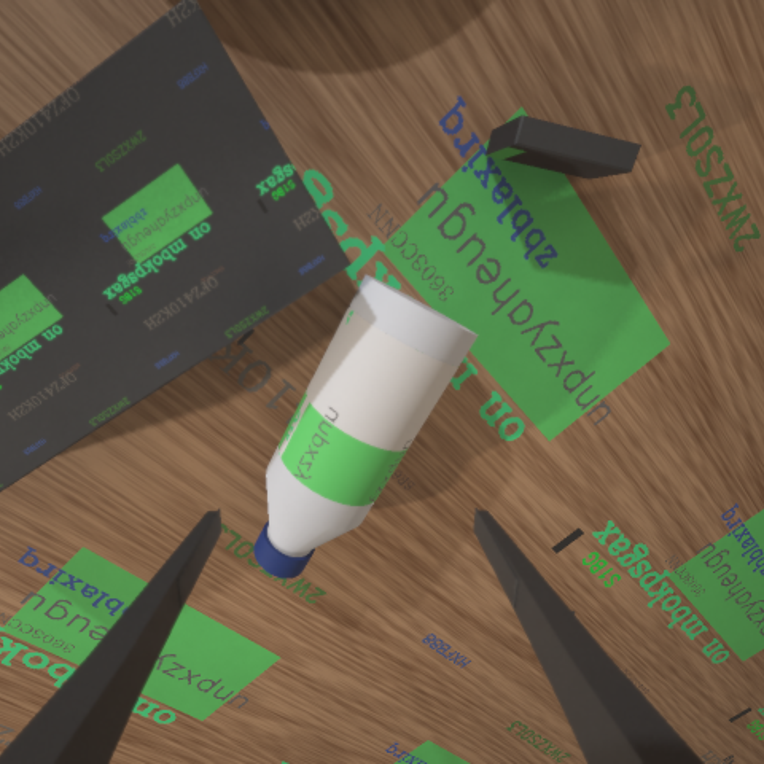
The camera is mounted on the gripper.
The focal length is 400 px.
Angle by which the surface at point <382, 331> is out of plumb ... 54 degrees
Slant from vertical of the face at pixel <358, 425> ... 75 degrees
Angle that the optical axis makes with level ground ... 66 degrees
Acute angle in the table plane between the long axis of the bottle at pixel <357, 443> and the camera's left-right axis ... 61 degrees
